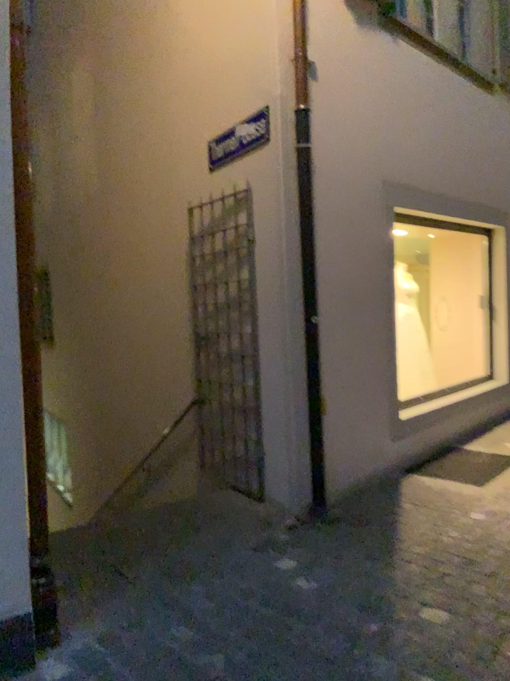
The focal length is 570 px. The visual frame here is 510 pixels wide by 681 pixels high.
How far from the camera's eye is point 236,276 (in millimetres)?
3979

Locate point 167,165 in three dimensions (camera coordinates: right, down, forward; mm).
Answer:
(-716, -1389, 4699)

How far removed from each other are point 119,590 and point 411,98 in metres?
4.24

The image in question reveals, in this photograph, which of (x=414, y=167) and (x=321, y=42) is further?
(x=414, y=167)

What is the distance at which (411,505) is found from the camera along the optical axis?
364 cm

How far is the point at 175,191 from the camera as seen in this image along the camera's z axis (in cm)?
469

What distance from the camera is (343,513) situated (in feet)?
11.7

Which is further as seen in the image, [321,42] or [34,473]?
[321,42]

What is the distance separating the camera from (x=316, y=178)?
12.4 feet

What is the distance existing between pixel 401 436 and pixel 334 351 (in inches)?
50.9

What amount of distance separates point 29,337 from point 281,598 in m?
1.60

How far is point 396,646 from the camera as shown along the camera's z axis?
7.30 ft

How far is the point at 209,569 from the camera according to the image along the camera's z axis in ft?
9.44

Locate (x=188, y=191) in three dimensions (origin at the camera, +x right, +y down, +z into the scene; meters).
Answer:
(-0.52, -1.13, 4.52)

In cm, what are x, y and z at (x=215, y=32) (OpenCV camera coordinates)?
(-28, -215, 405)

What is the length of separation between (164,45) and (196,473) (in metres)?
3.45

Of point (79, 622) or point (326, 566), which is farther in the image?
point (326, 566)

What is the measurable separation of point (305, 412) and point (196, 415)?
1.36 metres

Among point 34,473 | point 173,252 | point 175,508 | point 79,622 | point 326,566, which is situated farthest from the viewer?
point 173,252

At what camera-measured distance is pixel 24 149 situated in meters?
2.26

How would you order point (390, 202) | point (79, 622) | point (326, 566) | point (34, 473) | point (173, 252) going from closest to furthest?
point (34, 473) < point (79, 622) < point (326, 566) < point (390, 202) < point (173, 252)

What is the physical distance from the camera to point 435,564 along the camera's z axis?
2865mm

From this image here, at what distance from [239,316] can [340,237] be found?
0.91 meters
